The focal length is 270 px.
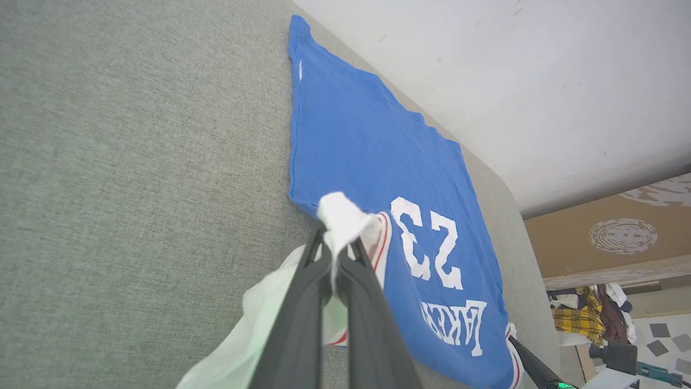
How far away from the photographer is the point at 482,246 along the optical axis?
377mm

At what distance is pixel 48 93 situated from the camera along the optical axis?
0.430ft

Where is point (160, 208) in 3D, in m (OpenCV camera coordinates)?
(-0.104, 0.012, 0.147)

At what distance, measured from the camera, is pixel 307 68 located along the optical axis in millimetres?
270

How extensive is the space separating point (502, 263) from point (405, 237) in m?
0.28

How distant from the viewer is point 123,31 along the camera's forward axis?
0.17 m

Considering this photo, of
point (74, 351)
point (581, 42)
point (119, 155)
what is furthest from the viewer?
point (581, 42)

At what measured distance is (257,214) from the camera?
0.18 metres

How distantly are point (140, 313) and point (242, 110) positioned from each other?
0.14m

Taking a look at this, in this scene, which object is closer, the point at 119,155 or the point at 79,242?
the point at 79,242

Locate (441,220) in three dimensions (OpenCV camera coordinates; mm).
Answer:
(117, 39, 323)

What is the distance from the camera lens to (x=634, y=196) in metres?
0.85

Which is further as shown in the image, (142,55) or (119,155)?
(142,55)

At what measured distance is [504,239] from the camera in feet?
1.58

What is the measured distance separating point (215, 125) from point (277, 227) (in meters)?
0.08

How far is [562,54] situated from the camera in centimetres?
53.3

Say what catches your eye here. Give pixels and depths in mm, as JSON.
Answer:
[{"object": "garment", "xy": [356, 141], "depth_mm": 273}]

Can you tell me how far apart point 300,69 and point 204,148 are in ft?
0.44
